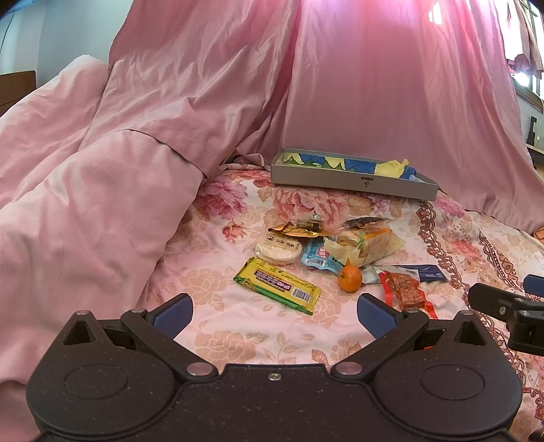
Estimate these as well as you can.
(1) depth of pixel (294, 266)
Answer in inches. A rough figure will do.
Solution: 15 inches
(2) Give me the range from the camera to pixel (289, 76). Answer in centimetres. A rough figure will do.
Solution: 61 centimetres
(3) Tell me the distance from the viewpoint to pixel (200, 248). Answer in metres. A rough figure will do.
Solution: 0.41 metres
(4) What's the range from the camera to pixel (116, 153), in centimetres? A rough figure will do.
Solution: 29 centimetres
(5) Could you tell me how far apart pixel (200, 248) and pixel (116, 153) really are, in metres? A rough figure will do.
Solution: 0.21 metres
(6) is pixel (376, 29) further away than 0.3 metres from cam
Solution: yes
